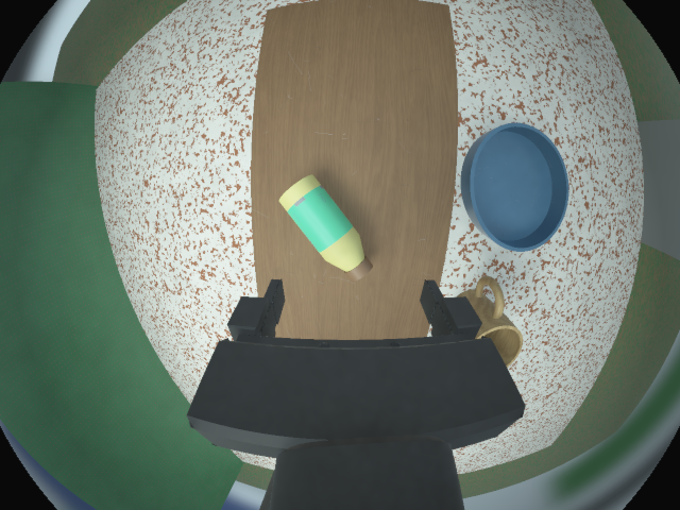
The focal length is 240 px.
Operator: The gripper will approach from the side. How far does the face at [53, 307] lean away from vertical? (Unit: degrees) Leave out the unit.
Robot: 0
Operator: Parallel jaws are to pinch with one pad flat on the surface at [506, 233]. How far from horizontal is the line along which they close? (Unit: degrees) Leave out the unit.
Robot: 90
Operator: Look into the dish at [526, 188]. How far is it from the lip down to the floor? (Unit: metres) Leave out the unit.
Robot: 0.030
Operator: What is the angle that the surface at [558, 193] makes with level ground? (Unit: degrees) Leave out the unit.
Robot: 89
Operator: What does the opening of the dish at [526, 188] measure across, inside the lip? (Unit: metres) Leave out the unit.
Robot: 0.136
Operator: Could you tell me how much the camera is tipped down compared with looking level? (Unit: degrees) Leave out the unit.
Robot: 70
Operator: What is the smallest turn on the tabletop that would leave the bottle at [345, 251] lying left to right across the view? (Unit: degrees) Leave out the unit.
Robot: 52
